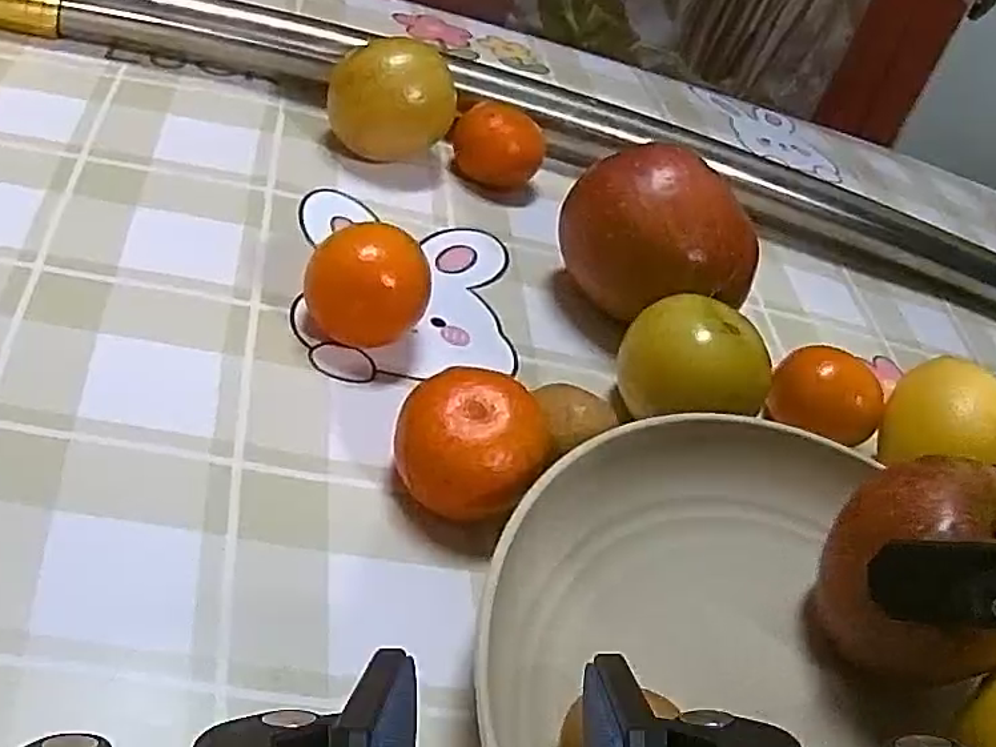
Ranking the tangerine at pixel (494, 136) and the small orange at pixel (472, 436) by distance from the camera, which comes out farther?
It would be the tangerine.
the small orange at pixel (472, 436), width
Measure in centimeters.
Something like 3.6 centimeters.
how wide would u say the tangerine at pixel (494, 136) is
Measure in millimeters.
35 millimeters or so.
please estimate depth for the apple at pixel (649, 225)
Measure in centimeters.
Looks like 30.9 centimeters.
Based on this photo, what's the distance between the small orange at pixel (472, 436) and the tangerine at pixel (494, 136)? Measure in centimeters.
It's about 17.0 centimeters.
